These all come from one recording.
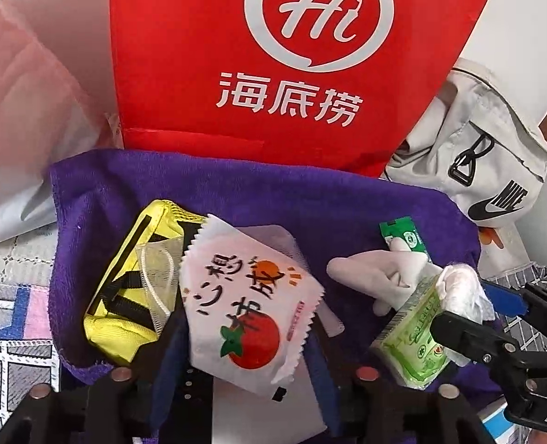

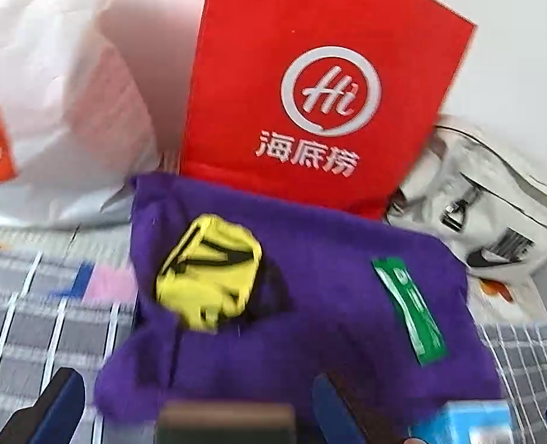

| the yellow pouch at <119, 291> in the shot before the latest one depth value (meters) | 0.135 |
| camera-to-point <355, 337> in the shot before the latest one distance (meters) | 0.183 |
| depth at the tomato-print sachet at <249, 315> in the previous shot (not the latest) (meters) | 0.103 |
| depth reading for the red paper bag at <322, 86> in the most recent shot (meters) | 0.289 |
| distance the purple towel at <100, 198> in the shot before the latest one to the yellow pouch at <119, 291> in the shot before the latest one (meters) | 0.064 |
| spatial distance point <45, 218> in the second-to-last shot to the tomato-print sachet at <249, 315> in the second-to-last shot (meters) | 0.156 |
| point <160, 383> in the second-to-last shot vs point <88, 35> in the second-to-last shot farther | point <88, 35> in the second-to-last shot |
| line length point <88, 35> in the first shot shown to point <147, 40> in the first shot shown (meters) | 0.120 |
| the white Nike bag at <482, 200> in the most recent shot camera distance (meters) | 0.390 |
